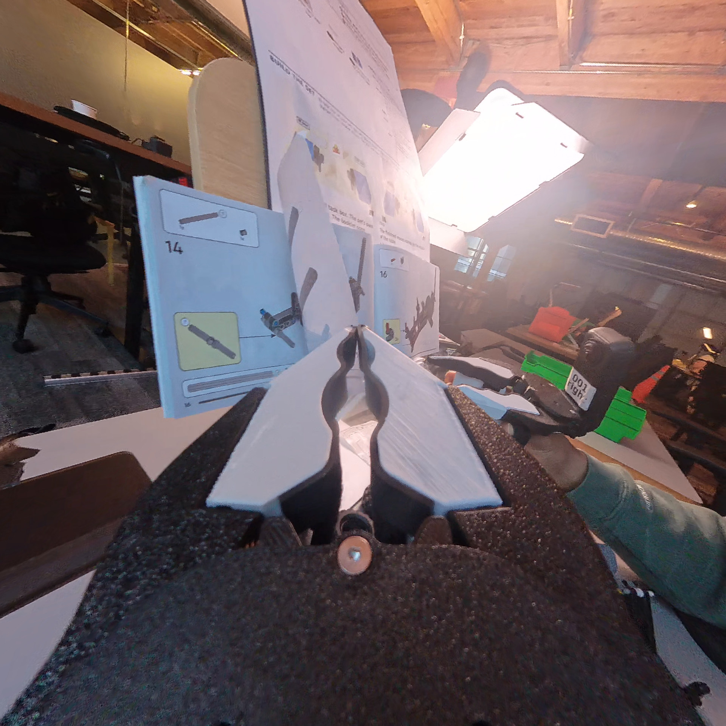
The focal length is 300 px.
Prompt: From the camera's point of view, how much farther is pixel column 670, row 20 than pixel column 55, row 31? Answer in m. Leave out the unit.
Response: 0.37

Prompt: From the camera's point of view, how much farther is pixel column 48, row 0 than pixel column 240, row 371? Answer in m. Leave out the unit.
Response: 1.93

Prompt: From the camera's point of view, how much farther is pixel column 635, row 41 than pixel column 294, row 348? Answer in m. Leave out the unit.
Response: 2.55

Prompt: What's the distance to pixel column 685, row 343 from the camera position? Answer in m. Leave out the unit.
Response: 4.78

